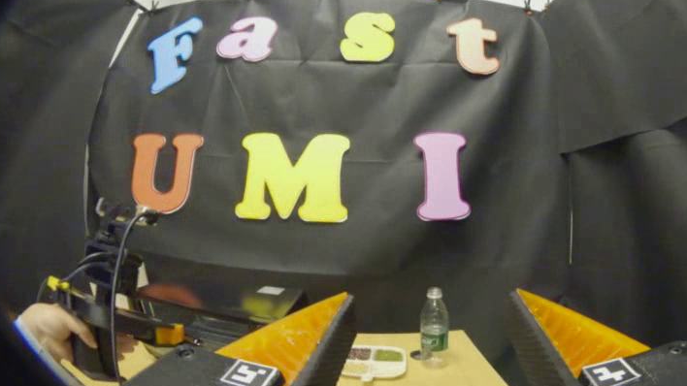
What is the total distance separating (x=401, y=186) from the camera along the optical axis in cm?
95.6

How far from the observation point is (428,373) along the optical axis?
22.63 inches

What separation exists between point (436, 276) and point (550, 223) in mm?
425

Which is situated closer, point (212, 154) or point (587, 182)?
point (587, 182)

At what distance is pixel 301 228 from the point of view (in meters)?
0.984

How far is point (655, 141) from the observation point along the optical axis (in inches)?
18.03

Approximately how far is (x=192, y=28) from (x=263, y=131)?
676mm

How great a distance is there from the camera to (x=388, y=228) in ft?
3.096

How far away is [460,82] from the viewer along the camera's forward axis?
971 millimetres

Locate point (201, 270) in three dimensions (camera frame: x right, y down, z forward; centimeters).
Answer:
(-50.4, 29.5, 97.7)

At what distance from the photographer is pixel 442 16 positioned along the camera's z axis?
3.375ft

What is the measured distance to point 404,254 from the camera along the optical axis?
931mm

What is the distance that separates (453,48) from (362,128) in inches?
19.22

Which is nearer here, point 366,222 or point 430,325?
point 430,325

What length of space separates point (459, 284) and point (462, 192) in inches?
13.26

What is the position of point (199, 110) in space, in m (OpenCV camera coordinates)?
(-0.550, -0.322, 1.036)

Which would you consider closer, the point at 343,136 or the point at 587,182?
the point at 587,182
